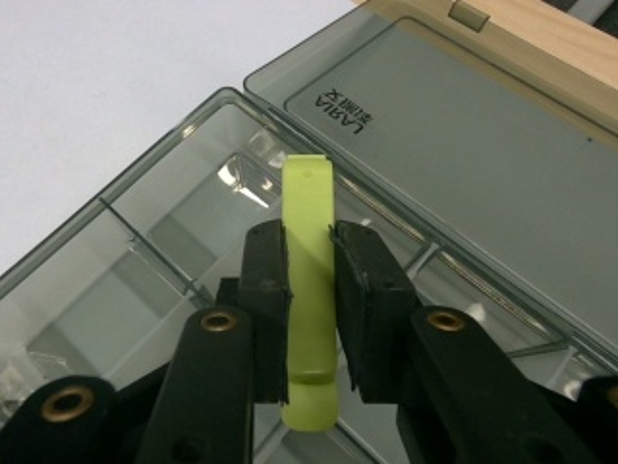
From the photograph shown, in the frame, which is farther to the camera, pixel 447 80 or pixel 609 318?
pixel 447 80

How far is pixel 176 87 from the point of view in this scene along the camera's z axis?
21.0 centimetres

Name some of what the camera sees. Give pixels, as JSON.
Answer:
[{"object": "grey transparent organizer box", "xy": [58, 298]}]

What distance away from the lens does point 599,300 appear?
18.1 cm

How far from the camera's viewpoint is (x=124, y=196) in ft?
0.488

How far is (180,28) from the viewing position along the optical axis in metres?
0.225

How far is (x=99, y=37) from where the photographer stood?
21.9 cm

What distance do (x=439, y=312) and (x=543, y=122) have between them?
7.06 inches

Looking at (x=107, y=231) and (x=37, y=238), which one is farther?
(x=37, y=238)

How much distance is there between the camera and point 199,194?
18.6 cm

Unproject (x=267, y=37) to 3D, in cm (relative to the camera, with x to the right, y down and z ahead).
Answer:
(-2.3, -10.5, 22.6)

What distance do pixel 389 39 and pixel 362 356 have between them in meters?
0.196

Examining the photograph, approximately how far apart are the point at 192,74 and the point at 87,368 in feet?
0.488

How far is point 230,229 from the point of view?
0.181m

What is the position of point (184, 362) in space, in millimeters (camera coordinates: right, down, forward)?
(-18, 19, 60)

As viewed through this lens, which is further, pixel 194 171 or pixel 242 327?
pixel 194 171

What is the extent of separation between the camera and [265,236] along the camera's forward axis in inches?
3.80

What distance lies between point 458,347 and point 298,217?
0.052 m
